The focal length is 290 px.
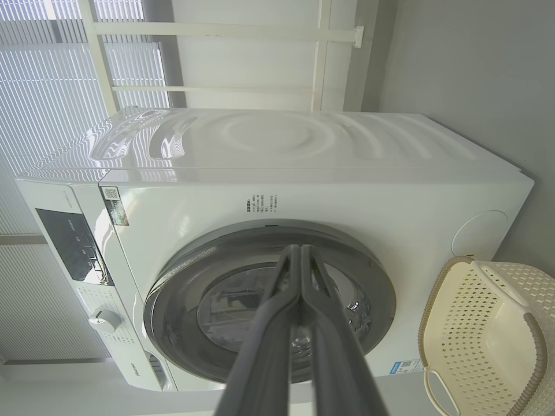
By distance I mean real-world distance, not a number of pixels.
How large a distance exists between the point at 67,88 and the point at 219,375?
1484 mm

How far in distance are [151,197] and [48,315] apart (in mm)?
2257

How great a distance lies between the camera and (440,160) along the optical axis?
54.5 centimetres

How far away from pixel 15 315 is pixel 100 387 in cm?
79.5

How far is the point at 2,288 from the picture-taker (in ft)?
6.121

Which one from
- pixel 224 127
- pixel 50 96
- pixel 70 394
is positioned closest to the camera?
pixel 224 127

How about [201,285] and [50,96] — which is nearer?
[201,285]

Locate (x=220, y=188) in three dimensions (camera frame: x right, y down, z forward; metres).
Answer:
(-0.085, -0.028, 0.433)

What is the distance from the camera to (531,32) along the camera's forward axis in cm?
50.1

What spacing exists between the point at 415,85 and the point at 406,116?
0.448ft

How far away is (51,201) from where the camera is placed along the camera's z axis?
46.3cm

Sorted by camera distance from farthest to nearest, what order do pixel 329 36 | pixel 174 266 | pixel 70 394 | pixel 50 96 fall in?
pixel 70 394
pixel 50 96
pixel 329 36
pixel 174 266

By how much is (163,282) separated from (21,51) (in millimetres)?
1518

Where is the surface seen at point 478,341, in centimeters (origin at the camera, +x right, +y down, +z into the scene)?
(44.3, 29.4, 57.6)

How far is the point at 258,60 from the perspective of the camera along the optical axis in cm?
126.8

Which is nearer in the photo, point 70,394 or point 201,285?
point 201,285

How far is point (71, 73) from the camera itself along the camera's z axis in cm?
137.2

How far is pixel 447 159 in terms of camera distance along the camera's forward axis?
0.546 metres

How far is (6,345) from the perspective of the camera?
6.923 feet

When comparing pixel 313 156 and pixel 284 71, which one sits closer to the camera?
pixel 313 156

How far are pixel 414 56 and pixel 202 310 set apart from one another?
0.967 metres

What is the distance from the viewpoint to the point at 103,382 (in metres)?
2.095

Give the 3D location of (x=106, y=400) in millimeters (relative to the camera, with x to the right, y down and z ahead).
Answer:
(-1253, 1397, 1984)
